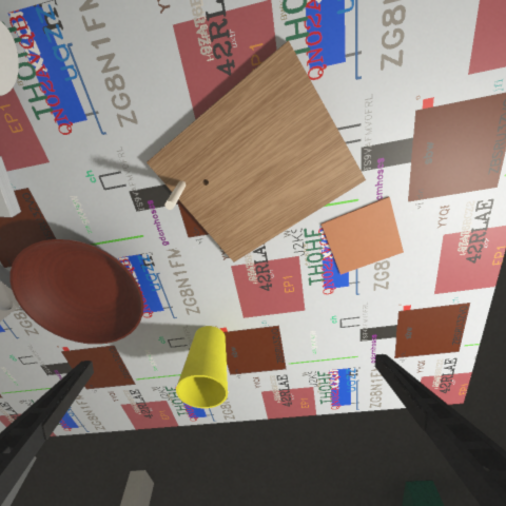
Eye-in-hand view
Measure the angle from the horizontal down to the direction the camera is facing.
60°
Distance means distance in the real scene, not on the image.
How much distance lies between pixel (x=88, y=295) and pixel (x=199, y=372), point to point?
19.9 centimetres
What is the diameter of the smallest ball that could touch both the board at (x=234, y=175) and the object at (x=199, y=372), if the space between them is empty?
12.5 centimetres
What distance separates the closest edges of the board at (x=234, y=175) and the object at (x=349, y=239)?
2.3 centimetres
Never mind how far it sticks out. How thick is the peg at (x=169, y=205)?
0.9 centimetres
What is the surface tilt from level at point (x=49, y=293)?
35°
